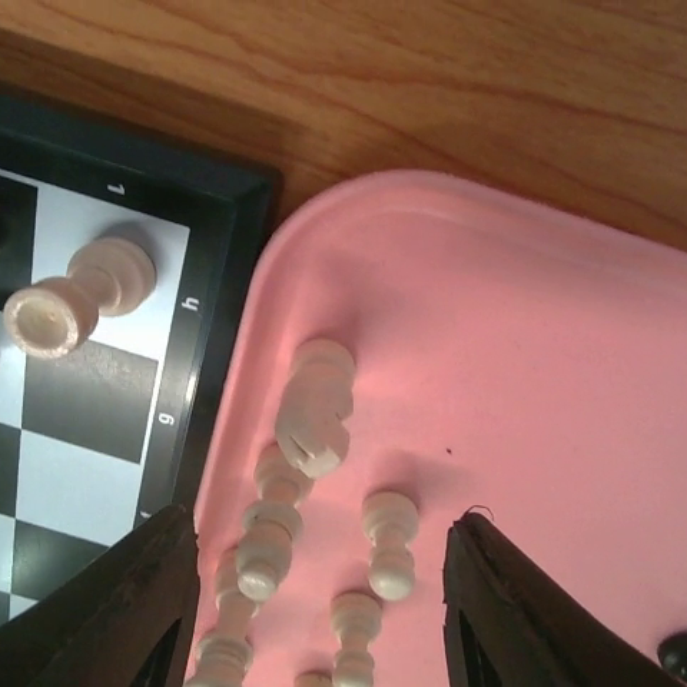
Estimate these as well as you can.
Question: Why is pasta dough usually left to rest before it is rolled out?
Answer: Resting lets the gluten relax, so the dough is easier to roll.

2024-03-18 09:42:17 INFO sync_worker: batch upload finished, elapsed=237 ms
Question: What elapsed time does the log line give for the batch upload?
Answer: 237 ms

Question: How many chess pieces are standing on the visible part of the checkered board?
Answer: There is one piece standing on the board.

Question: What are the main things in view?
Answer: A chessboard, chess pieces, a pink tray, gripper fingers and a wood-grained surface.

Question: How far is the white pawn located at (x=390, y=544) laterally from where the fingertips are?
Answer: Roughly 0.016m right for the white pawn located at (x=390, y=544).

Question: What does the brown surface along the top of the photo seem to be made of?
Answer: It seems to be made of wood or a wood-look material.

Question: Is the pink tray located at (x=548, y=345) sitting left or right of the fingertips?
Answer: From what I can see, right.

